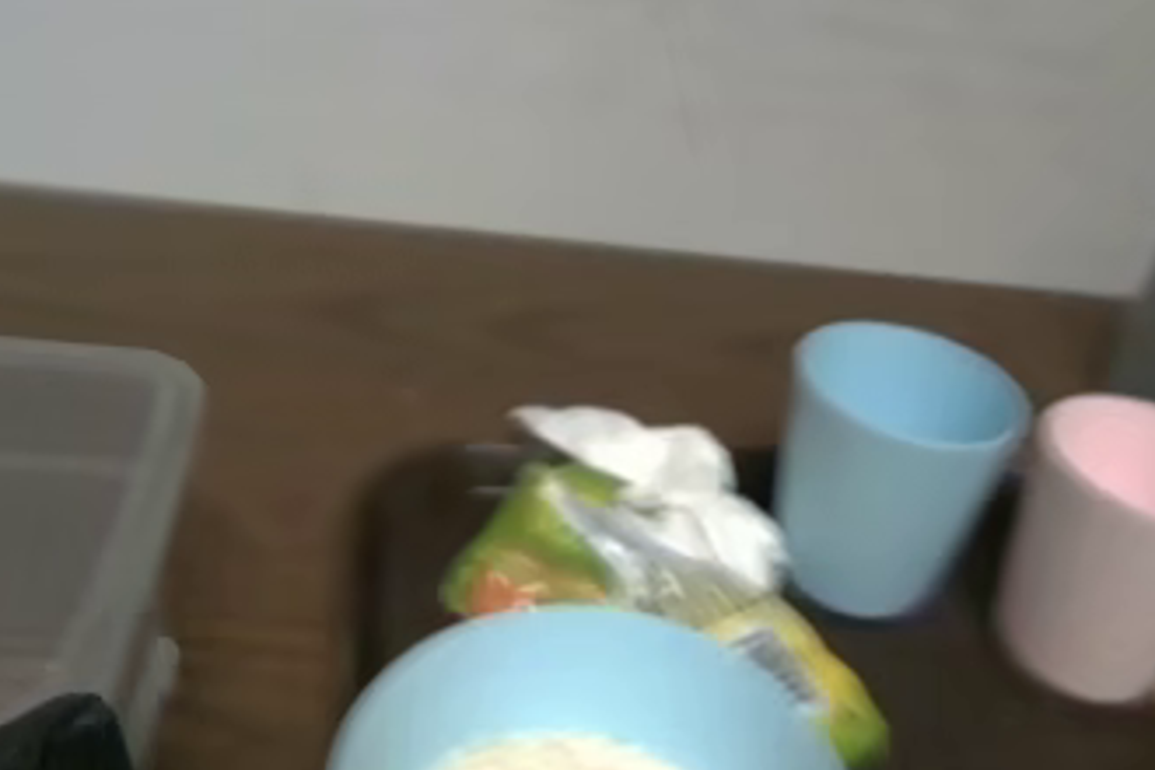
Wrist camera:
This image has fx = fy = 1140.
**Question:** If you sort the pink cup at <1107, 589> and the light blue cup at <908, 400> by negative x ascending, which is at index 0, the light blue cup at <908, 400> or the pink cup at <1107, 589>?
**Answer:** the pink cup

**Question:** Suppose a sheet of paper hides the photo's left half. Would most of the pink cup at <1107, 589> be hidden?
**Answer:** no

